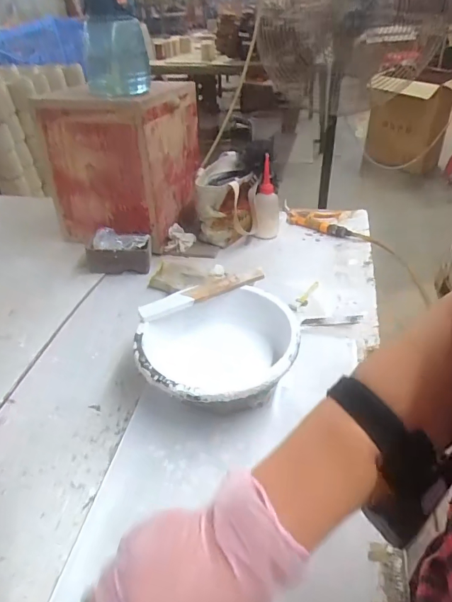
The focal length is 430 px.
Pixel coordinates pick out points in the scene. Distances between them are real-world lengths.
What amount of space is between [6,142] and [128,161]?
5.534 ft

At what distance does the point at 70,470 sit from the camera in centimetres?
52.2

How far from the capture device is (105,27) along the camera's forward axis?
78.1cm

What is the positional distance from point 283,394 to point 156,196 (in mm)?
488

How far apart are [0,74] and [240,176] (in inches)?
81.87

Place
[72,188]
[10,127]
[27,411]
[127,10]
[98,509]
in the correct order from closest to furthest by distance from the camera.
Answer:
[98,509] → [27,411] → [127,10] → [72,188] → [10,127]

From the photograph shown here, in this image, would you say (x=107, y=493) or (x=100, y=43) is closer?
(x=107, y=493)

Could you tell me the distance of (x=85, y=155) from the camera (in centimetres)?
81.6

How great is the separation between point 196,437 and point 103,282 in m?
0.40

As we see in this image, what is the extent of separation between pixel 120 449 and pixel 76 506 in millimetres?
77

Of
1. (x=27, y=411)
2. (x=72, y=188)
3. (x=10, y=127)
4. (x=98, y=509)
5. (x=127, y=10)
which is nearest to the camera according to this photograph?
(x=98, y=509)

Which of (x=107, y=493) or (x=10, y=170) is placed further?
(x=10, y=170)

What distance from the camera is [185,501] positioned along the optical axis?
1.548 feet

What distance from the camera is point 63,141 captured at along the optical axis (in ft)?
2.67

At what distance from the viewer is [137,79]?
2.662ft

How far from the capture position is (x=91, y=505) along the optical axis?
1.563 feet

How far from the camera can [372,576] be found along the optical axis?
0.42 meters

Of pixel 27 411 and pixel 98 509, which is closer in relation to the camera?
pixel 98 509

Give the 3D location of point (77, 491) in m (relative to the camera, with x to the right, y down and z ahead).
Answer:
(-0.174, 0.223, 0.500)

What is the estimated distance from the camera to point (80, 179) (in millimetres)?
866

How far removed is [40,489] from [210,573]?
336mm

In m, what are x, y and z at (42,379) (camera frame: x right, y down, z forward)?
(-0.269, 0.114, 0.623)

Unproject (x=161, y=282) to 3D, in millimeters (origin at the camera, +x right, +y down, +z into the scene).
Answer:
(-124, -36, 817)
